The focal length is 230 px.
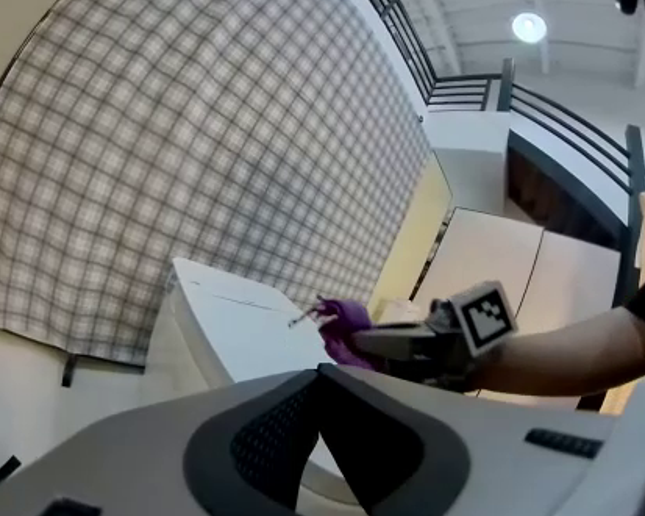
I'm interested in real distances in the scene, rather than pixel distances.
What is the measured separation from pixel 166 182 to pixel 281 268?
0.565m

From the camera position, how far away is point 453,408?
0.226 ft

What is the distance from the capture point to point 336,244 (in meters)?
1.216

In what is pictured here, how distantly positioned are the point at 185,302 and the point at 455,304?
451mm

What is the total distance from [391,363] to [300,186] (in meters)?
0.810

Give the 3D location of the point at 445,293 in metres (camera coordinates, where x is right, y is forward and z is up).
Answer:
(1.175, 2.089, -0.336)

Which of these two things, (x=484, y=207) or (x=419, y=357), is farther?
(x=484, y=207)

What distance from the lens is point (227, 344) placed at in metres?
0.347

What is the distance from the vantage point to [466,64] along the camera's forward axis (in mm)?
3562

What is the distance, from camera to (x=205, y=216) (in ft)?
2.349

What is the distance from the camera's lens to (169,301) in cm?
49.5

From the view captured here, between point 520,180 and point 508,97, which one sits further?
point 520,180

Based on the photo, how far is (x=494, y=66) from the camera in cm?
326.7

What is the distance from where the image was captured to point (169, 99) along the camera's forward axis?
0.532 meters

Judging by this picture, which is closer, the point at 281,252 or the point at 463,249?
the point at 281,252

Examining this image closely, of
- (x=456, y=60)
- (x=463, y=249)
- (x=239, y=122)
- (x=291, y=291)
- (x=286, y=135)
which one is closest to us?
(x=239, y=122)

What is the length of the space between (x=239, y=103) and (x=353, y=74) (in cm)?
61.1

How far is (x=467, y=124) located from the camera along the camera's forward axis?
2.508m

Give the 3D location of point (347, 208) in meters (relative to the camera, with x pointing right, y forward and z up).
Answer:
(0.129, 1.191, 0.254)

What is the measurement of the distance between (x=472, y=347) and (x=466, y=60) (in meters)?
5.924

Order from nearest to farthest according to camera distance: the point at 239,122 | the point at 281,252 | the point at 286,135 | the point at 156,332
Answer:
1. the point at 156,332
2. the point at 239,122
3. the point at 286,135
4. the point at 281,252

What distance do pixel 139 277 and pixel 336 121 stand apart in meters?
0.985

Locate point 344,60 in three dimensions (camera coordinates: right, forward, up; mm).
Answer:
(104, 875, 895)
